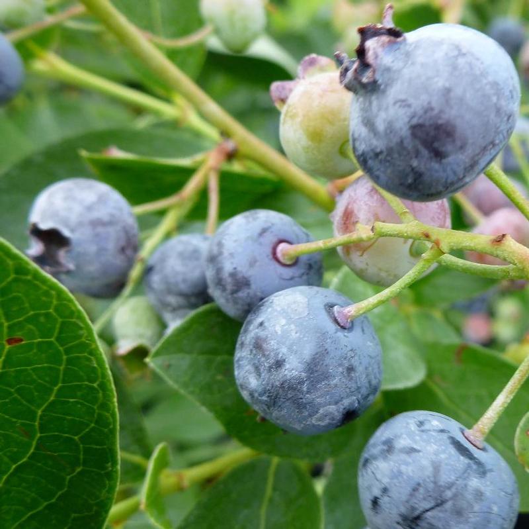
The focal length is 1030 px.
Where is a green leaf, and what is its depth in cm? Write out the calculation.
Pixel: (219, 392)
Endpoints: (170, 334), (321, 459)
Size in pixels = √((321 − 170)² + (459 − 334)²) = 196 px
Real size ≈ 2.1 cm
Distance = focal length × real size / size in pixels = 1030 × 2.1 / 196 = 11.0 cm
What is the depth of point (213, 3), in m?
0.142
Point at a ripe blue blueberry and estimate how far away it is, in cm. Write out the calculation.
Pixel: (429, 106)
Endpoints: (396, 194), (458, 25)
Size in pixels = √((458 − 396)² + (194 − 25)²) = 180 px
Real size ≈ 1.5 cm
Distance = focal length × real size / size in pixels = 1030 × 1.5 / 180 = 8.6 cm
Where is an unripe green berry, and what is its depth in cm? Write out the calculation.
Pixel: (315, 120)
Endpoints: (303, 59), (327, 177)
Size in pixels = √((327 − 303)² + (177 − 59)²) = 120 px
Real size ≈ 1.2 cm
Distance = focal length × real size / size in pixels = 1030 × 1.2 / 120 = 10.3 cm
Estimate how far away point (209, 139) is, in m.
0.165
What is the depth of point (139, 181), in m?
0.138
